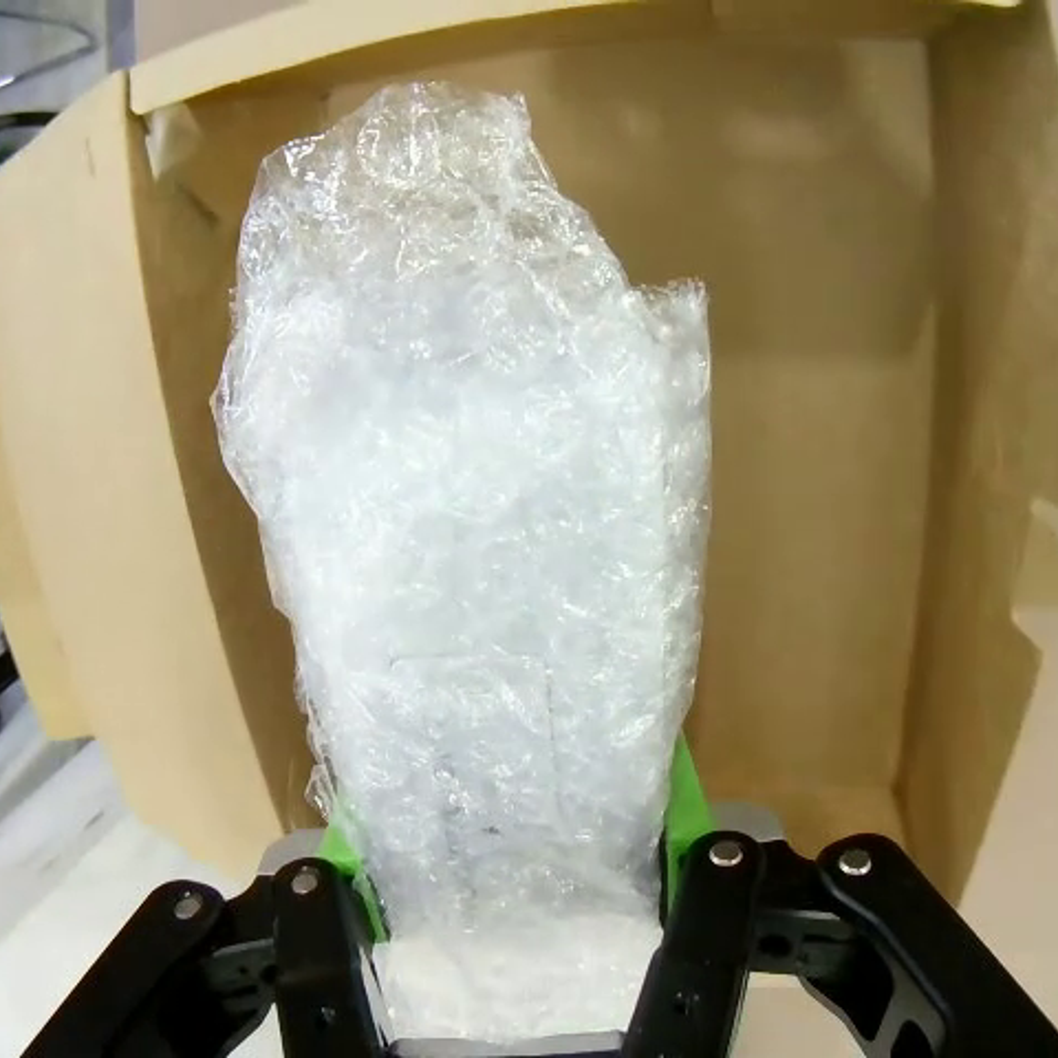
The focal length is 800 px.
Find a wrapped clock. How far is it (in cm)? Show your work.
Position in the image: (472, 574)
Opposite edges: (265, 562), (704, 562)
Size in pixels = 704 − 265 = 439 px
Actual size ≈ 5.5 cm
Depth = focal length × actual size / size in pixels = 800 × 5.5 / 439 = 10.0 cm
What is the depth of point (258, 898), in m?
0.102
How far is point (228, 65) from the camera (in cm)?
13.4
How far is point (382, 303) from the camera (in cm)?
8.2
